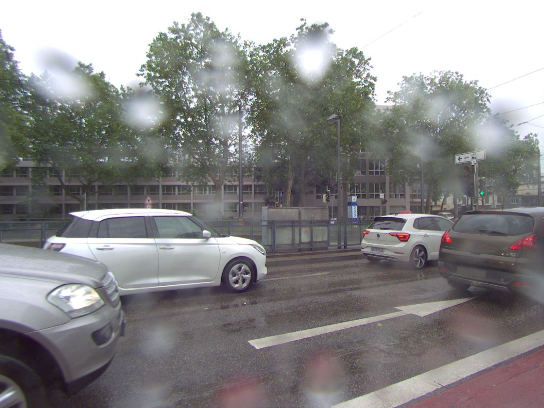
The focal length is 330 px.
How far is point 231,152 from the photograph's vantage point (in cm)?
3870

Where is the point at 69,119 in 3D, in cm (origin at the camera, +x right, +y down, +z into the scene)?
(-2693, -1079, 4509)

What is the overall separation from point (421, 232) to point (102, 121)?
150 feet

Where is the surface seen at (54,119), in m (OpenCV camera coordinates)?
(-27.21, -10.13, 42.48)

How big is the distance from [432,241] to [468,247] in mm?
559

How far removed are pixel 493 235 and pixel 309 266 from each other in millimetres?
6030

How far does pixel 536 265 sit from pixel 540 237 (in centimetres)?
42

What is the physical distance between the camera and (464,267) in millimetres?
5472

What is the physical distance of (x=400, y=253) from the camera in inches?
336

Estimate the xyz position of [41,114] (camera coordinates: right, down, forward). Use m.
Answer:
(-28.90, -10.87, 42.80)

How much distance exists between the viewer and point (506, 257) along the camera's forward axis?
5067mm

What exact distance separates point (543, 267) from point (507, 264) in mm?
486

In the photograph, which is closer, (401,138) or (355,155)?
(401,138)

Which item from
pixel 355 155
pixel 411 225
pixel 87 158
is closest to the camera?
pixel 411 225

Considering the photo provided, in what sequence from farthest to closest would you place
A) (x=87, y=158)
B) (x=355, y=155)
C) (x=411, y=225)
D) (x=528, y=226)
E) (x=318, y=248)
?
(x=355, y=155), (x=87, y=158), (x=318, y=248), (x=411, y=225), (x=528, y=226)

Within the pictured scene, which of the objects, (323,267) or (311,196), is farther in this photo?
(311,196)

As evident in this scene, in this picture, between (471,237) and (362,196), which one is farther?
(362,196)

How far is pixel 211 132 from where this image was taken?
106ft

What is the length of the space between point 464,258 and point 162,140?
32641 millimetres

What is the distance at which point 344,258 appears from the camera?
9464 mm

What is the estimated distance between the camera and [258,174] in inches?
2193

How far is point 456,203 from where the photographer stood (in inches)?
223

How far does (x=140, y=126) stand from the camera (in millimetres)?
37310
